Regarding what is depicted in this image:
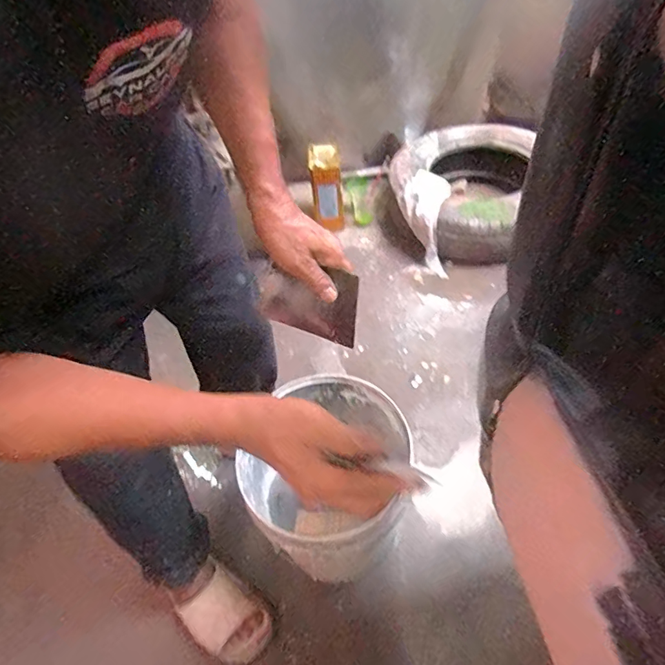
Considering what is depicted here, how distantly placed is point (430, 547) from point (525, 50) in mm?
1678

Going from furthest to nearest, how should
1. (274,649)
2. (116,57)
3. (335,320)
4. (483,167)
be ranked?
(483,167) > (274,649) > (335,320) > (116,57)

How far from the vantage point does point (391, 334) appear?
1.327 m

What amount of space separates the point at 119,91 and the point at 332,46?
5.404ft

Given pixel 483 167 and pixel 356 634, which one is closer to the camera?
pixel 356 634

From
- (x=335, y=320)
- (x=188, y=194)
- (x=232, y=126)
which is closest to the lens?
(x=232, y=126)

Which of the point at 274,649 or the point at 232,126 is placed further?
the point at 274,649

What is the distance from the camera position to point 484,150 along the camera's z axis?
1.692 metres

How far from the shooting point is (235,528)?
3.164 ft

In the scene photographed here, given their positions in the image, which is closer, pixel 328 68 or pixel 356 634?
pixel 356 634

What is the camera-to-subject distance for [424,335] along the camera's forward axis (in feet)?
4.316

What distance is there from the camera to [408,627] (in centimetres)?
87.7

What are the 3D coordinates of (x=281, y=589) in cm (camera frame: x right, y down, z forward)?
(-9.9, 50.1, 90.9)

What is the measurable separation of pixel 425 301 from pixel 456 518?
25.12 inches

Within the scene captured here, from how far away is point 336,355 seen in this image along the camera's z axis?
1.301 meters

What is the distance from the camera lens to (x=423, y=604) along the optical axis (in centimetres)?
90.0

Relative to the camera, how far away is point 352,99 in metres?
1.730

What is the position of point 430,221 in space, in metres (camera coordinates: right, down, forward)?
(0.292, -0.332, 1.395)

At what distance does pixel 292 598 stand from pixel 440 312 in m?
0.838

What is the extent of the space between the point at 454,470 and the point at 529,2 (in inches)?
61.97

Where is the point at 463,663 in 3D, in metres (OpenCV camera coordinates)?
(0.231, 0.584, 0.825)

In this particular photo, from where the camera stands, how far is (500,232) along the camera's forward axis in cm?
132.9

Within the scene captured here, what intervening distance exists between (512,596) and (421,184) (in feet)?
3.725
